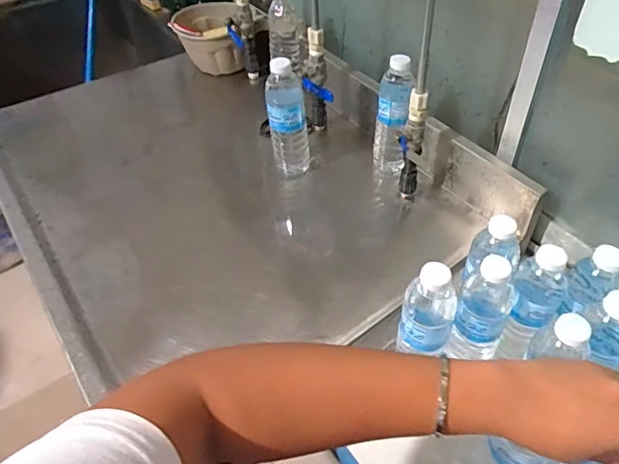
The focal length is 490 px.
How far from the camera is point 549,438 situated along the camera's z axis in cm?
32.0

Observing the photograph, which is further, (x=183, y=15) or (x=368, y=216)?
(x=183, y=15)

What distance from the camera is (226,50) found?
1.086m

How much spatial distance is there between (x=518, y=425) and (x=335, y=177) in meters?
0.625

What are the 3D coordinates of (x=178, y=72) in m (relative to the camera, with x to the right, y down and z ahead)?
(-0.372, -0.468, 1.444)

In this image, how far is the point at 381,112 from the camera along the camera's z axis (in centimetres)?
76.9

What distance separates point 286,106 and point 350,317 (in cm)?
34.7

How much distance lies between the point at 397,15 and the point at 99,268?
65.7 cm

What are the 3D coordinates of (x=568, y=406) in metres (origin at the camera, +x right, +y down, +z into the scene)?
(0.179, 0.120, 0.324)

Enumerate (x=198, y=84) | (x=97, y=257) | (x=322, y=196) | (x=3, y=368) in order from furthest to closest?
(x=3, y=368) > (x=198, y=84) > (x=322, y=196) > (x=97, y=257)

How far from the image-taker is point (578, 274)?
1.745ft

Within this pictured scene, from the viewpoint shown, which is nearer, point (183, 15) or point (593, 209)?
point (593, 209)

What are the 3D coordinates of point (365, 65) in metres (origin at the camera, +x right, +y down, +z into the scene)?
(0.122, -0.354, 1.008)

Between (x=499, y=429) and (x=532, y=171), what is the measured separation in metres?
0.484

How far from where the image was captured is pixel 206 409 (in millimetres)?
312

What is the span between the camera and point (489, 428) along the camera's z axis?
12.78 inches

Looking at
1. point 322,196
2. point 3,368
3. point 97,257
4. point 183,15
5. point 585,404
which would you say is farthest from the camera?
point 3,368

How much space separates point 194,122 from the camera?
1686 millimetres

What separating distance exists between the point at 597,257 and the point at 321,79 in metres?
0.558

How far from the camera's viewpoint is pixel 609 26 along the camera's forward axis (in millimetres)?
518

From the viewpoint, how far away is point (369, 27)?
37.14 inches

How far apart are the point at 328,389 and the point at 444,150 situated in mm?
547
